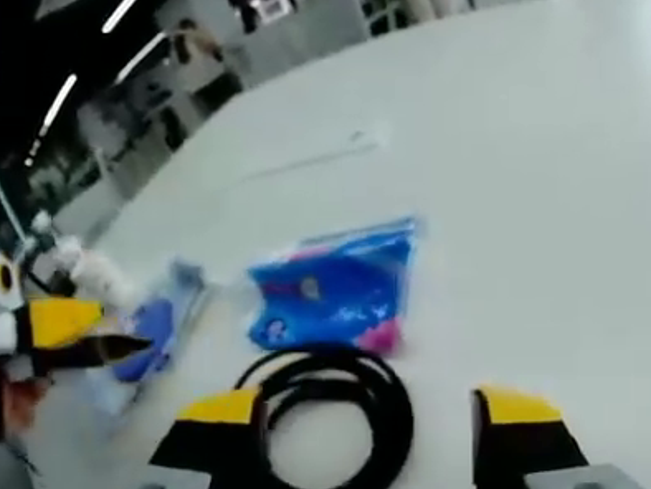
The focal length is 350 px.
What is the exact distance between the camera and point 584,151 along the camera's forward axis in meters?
0.23

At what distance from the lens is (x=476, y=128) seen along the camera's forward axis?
1.045ft

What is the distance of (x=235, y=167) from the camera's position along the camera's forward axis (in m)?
0.57

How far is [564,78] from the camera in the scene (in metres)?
0.31

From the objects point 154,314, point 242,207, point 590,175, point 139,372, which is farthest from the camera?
point 242,207

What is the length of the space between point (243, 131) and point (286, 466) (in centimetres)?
67.8

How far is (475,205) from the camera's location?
0.823ft

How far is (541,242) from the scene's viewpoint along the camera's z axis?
0.650 ft

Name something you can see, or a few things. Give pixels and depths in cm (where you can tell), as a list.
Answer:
- coiled black cable (323,433)
- white desk (638,179): 17.9 cm

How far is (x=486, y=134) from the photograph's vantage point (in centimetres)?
30.5

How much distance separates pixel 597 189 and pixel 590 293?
3.62 inches

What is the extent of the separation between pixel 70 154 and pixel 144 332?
5031 mm

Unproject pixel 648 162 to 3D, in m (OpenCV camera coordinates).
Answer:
(0.250, -0.063, 0.180)

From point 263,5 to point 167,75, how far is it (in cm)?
183.5

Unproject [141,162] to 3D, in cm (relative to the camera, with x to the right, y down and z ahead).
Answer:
(-260.9, -111.4, 434.4)

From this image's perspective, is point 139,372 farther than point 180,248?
No

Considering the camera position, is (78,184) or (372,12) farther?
(78,184)

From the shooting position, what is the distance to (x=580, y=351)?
14.1 cm
